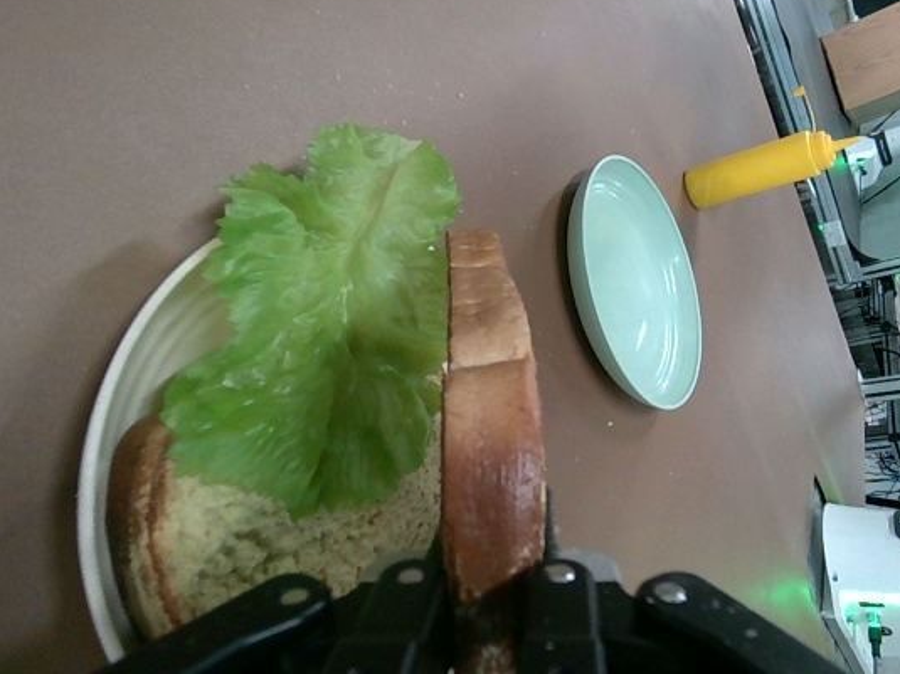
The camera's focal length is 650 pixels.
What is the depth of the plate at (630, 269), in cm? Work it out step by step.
True size: about 19.2 cm
Opposite edges: (602, 159), (664, 409)
Apparent size = sqrt((664 - 602)^2 + (409 - 159)^2) = 258 px
Depth = focal length * true size / apparent size = 650 * 19.2 / 258 = 48.4 cm
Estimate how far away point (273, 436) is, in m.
0.212
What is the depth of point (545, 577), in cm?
11.6
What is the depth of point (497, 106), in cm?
42.8
